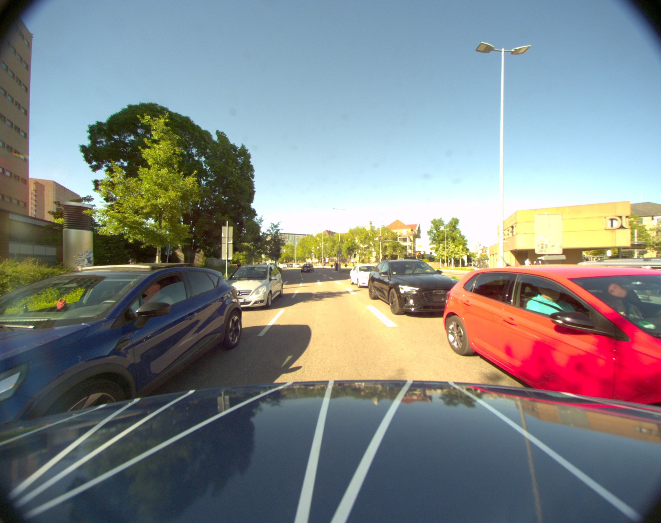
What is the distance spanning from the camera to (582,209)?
25355mm

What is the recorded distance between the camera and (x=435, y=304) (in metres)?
5.97

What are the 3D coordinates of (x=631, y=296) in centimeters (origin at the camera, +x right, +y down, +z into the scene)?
(276, 30, 214)

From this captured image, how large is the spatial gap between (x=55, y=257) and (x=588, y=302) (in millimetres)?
32318

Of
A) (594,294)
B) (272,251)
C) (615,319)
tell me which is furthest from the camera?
(272,251)

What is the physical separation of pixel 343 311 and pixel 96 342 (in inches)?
262

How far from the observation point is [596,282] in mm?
2671

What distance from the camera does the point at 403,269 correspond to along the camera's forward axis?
31.2 feet

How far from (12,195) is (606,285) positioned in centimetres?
5841

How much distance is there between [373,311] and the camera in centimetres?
790

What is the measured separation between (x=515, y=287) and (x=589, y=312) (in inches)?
32.2

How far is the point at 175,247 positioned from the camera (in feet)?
25.4

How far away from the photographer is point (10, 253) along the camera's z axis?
1591cm

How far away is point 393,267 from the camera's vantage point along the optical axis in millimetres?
7900

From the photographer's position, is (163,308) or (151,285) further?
(163,308)

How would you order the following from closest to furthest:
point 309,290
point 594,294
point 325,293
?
point 594,294 < point 325,293 < point 309,290

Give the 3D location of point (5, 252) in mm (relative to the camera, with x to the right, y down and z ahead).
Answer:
(-21520, -764, 15326)

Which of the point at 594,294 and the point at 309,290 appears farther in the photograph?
the point at 309,290

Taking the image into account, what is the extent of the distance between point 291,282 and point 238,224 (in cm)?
1560

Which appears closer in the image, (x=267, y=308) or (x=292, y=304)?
(x=267, y=308)

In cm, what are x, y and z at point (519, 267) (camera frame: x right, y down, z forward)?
(2490, 40, 3077)

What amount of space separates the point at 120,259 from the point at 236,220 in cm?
1337

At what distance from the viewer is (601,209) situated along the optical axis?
81.1 feet
